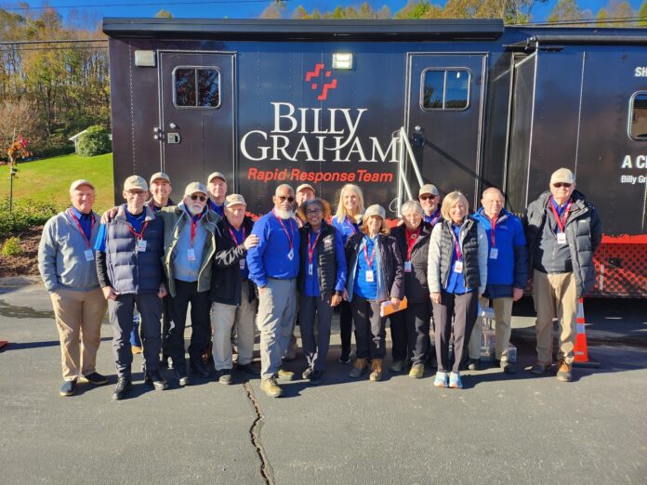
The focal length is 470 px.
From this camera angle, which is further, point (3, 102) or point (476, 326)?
point (3, 102)

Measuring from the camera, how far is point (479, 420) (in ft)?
11.8

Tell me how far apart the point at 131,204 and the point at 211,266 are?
85 cm

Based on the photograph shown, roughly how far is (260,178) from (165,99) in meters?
1.56

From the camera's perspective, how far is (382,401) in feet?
12.9

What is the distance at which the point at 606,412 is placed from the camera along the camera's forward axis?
12.3 feet

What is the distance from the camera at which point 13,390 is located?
412 centimetres

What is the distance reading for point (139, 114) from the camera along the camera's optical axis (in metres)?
6.03

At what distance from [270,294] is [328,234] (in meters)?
0.74

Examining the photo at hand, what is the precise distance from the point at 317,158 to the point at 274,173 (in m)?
0.59

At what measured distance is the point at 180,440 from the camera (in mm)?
3295

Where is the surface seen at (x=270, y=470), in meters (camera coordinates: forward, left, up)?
(2.96, 0.33, -1.43)

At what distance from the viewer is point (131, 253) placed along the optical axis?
3.88m

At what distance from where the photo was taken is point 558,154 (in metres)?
5.59

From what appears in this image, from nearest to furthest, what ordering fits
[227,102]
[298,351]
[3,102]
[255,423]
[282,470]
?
[282,470], [255,423], [298,351], [227,102], [3,102]

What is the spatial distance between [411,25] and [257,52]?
1948 mm

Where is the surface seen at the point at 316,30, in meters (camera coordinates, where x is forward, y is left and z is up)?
(5.84, 0.09, 2.64)

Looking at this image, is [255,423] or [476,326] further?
[476,326]

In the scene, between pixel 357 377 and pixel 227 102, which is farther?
pixel 227 102

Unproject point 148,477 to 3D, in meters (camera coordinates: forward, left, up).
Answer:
(2.88, 1.07, -1.44)

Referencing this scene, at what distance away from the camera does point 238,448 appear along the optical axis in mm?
3209

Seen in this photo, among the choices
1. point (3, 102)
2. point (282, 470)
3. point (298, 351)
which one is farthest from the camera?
point (3, 102)

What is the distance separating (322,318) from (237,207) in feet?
4.13
